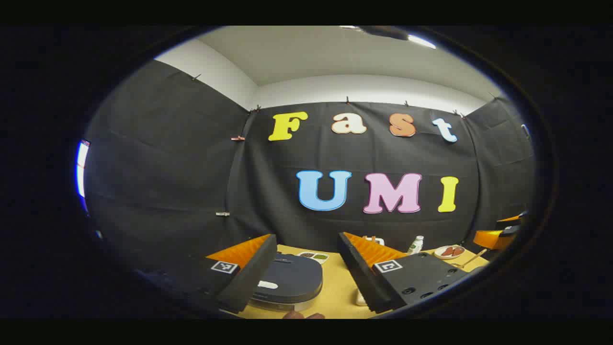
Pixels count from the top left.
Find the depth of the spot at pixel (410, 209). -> Approximately 75.0 centimeters.
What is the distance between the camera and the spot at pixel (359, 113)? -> Approximately 92.7 centimeters.
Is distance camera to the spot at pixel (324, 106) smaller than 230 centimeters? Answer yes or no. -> Yes.
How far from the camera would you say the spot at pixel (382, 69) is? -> Approximately 83.9 centimeters.
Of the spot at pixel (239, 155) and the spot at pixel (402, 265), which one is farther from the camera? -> The spot at pixel (239, 155).
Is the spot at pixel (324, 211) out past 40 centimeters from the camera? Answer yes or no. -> Yes.
